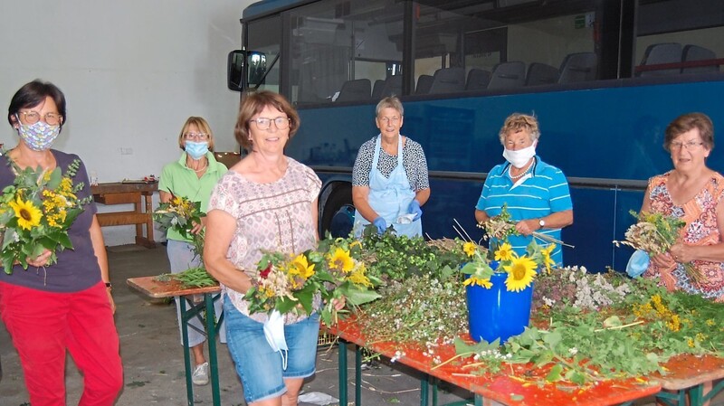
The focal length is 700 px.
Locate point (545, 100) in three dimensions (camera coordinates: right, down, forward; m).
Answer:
(1.38, -0.77, 5.29)

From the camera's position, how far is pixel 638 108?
471 cm

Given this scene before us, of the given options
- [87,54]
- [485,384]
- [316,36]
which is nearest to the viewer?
[485,384]

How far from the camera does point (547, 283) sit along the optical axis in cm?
315

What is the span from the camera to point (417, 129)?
6402 millimetres

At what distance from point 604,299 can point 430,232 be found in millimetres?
3288

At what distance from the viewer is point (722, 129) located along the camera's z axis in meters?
4.28

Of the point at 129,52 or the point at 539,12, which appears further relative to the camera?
the point at 129,52

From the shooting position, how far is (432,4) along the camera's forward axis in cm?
617

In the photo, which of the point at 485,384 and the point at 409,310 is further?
the point at 409,310

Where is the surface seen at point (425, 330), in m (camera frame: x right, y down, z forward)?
(0.25, 0.51, 2.79)

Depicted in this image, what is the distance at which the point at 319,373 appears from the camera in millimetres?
5340

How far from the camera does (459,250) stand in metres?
3.64

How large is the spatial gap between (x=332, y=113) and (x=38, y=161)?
4352 mm

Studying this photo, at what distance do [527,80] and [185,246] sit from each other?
2.86 meters

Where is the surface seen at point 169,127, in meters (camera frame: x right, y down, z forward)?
(-3.27, -1.28, 11.96)

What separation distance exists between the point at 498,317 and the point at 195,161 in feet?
10.1

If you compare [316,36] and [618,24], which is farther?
[316,36]

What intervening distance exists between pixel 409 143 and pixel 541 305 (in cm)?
217

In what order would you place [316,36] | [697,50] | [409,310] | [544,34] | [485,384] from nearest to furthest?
[485,384], [409,310], [697,50], [544,34], [316,36]

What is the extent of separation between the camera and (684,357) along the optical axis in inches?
100

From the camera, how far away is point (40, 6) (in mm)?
10453

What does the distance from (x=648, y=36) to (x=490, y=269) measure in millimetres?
2951
